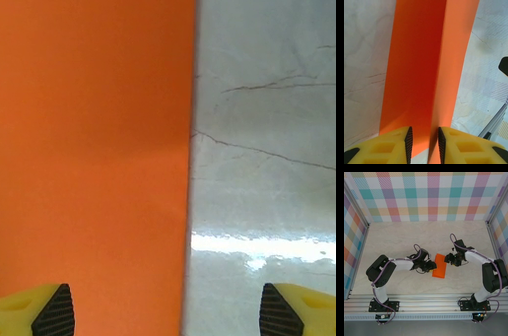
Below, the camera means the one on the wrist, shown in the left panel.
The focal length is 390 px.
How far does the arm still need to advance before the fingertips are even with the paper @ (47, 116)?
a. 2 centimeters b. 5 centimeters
b
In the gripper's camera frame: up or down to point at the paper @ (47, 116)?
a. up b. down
a
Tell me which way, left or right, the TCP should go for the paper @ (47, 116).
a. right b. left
b
